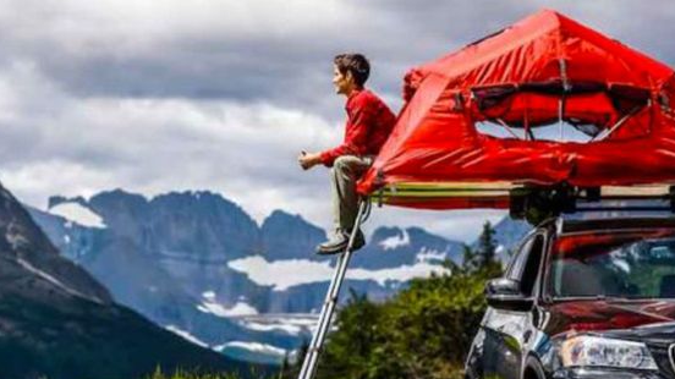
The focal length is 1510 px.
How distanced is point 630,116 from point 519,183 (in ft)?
4.18

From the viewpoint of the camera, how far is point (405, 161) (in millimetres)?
12105

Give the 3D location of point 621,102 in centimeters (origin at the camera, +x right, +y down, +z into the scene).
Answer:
(241, -74, 1290)

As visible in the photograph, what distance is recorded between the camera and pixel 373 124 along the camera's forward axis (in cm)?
1335

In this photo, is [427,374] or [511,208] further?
[427,374]

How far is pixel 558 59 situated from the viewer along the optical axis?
41.3ft

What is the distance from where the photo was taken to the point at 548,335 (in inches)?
393

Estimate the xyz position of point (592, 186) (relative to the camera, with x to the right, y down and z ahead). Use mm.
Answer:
(2057, -24, 12258)

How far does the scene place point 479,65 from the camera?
41.5 feet

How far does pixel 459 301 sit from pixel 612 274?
5834 cm

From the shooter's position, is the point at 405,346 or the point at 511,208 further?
the point at 405,346

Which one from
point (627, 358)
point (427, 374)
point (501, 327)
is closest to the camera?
point (627, 358)

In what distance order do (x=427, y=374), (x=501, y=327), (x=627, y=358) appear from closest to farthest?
1. (x=627, y=358)
2. (x=501, y=327)
3. (x=427, y=374)

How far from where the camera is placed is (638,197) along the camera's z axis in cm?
1258

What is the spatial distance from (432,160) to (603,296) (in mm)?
2011

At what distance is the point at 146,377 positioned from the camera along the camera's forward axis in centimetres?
1746

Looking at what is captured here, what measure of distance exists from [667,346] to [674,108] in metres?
3.92

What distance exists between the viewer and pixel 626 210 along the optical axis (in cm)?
1226

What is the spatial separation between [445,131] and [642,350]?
3.31 m

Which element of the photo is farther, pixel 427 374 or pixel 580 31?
pixel 427 374

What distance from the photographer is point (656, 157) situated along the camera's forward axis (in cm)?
1251

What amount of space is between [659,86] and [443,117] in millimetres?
1963

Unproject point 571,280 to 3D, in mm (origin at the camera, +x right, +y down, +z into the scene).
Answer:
(1692, 659, 10963)
